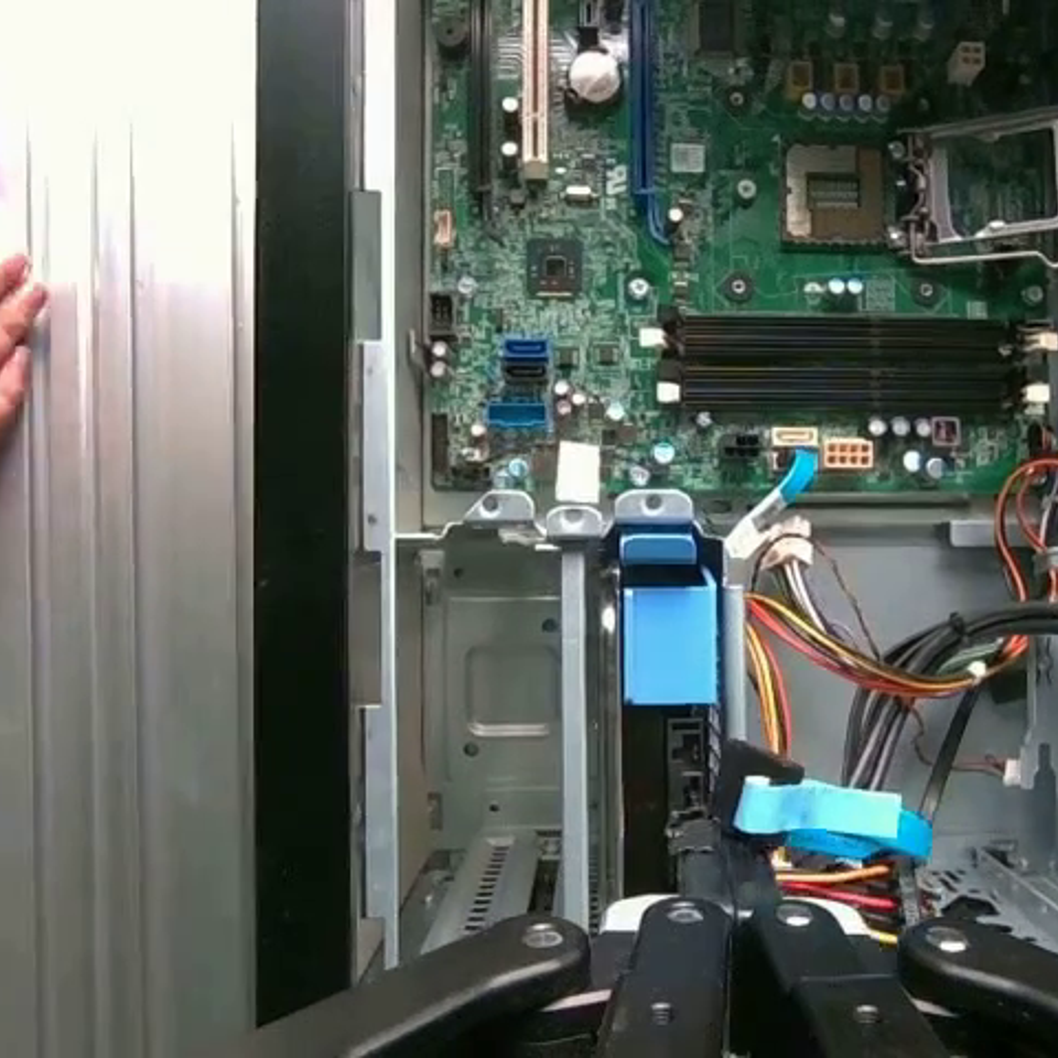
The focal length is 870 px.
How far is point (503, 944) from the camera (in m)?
0.104
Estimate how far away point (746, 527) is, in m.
0.294
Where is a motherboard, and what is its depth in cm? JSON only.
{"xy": [697, 274], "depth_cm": 34.4}
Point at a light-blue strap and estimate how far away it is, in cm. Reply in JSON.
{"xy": [829, 821], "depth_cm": 15.6}
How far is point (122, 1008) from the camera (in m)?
0.339
